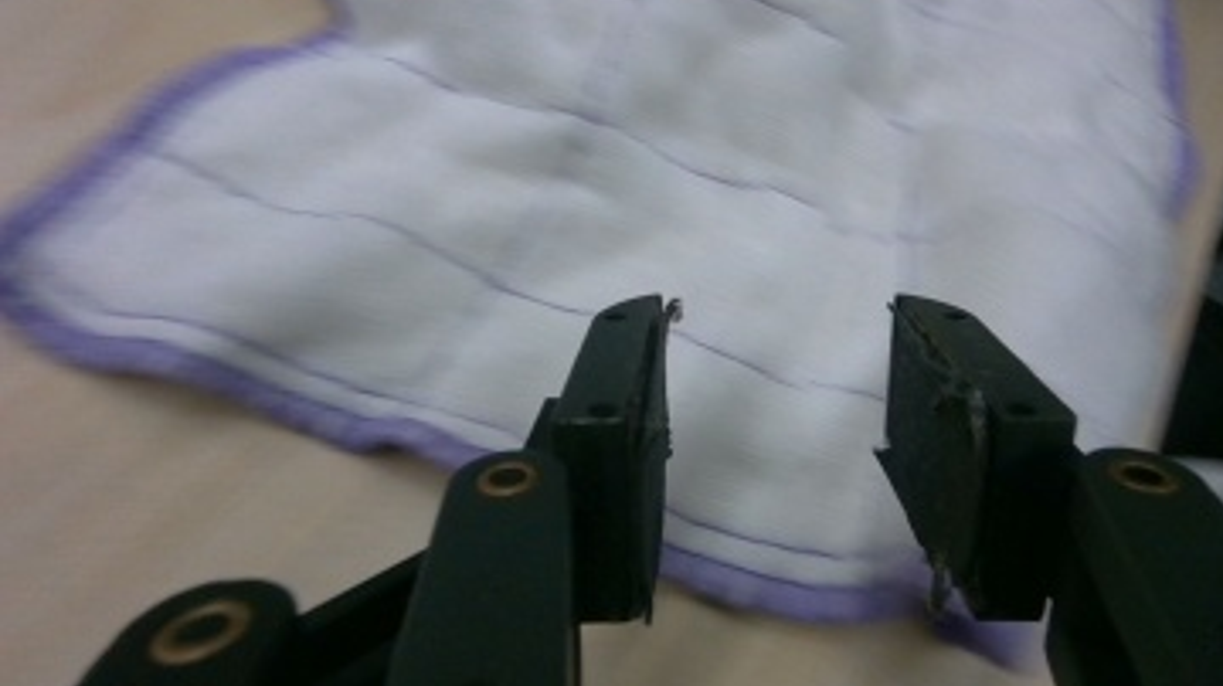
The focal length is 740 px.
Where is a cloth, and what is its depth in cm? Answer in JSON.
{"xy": [776, 106], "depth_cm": 20.8}
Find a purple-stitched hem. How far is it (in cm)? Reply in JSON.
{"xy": [738, 585], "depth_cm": 13.5}
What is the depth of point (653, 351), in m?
0.09
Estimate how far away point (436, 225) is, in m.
0.17
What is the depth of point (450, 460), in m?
0.14
